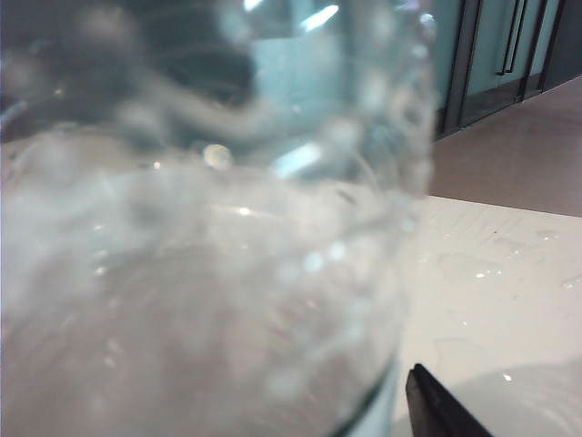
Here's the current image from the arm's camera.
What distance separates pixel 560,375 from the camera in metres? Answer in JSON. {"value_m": 0.20}
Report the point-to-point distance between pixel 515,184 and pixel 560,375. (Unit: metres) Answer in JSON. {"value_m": 2.57}
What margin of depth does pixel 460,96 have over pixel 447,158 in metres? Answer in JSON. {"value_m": 0.49}
